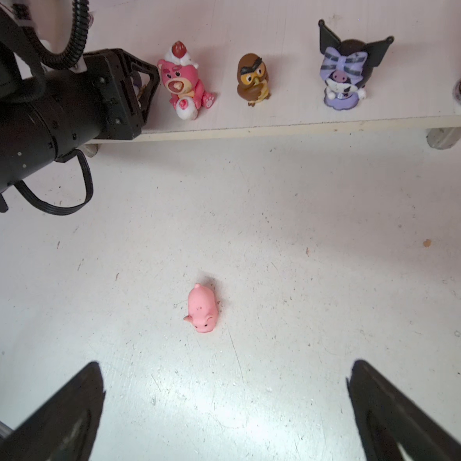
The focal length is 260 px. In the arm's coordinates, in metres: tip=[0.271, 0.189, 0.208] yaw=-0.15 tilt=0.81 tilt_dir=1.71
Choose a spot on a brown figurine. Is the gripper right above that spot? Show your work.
Brown figurine: pixel (254, 91)
Spot straight below the gripper: (280, 335)
Gap right in the image ≈ -0.003 m
Gap up in the image ≈ 0.210 m
Image right, in the arm's axes = (cos(yaw), sin(yaw)) = (cos(-0.15), sin(-0.15)) = (0.989, -0.149)
Image up, in the arm's axes = (-sin(yaw), cos(yaw)) = (0.149, 0.989)
Move = gap right · image right + gap up · image up = -0.003 · (0.989, -0.149) + 0.210 · (0.149, 0.989) = (0.028, 0.208) m
Target = tip + move = (0.271, 0.189) + (0.028, 0.208) = (0.299, 0.397) m
Length of the move = √(0.028² + 0.208²) = 0.210 m
Lined up (within 0.02 m)? 0.210 ≥ 0.02, so no
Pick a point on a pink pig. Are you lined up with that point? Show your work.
Pink pig: pixel (202, 302)
Spot straight below the gripper: (280, 335)
Gap right in the image ≈ -0.080 m
Gap up in the image ≈ 0.031 m
Image right, in the arm's axes = (cos(yaw), sin(yaw)) = (cos(-0.15), sin(-0.15)) = (0.989, -0.149)
Image up, in the arm's axes = (-sin(yaw), cos(yaw)) = (0.149, 0.989)
Move = gap right · image right + gap up · image up = -0.080 · (0.989, -0.149) + 0.031 · (0.149, 0.989) = (-0.075, 0.043) m
Target = tip + move = (0.271, 0.189) + (-0.075, 0.043) = (0.196, 0.232) m
Length of the move = √((-0.075)² + 0.043²) = 0.086 m
Lined up (within 0.02 m)? 0.086 ≥ 0.02, so no
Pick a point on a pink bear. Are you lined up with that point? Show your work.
Pink bear: pixel (179, 70)
Spot straight below the gripper: (280, 335)
Gap right in the image ≈ -0.071 m
Gap up in the image ≈ 0.229 m
Image right, in the arm's axes = (cos(yaw), sin(yaw)) = (cos(-0.15), sin(-0.15)) = (0.989, -0.149)
Image up, in the arm's axes = (-sin(yaw), cos(yaw)) = (0.149, 0.989)
Move = gap right · image right + gap up · image up = -0.071 · (0.989, -0.149) + 0.229 · (0.149, 0.989) = (-0.036, 0.237) m
Target = tip + move = (0.271, 0.189) + (-0.036, 0.237) = (0.235, 0.426) m
Length of the move = √((-0.036)² + 0.237²) = 0.240 m
Lined up (within 0.02 m)? 0.240 ≥ 0.02, so no
